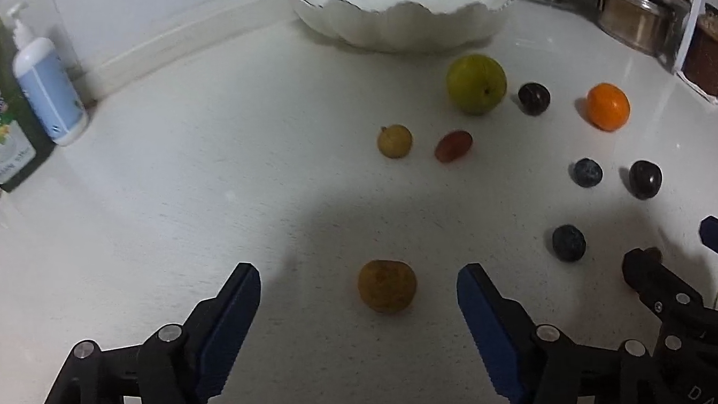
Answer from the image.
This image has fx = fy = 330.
Of the round brownish-yellow fruit @ (387, 282) and the white scalloped bowl, the lower depth value goes to the round brownish-yellow fruit.
For the round brownish-yellow fruit @ (387, 282), the width is 2.7 centimeters.
distance from the white scalloped bowl @ (458, 9) to the round brownish-yellow fruit @ (387, 282) is roughly 23.5 centimeters
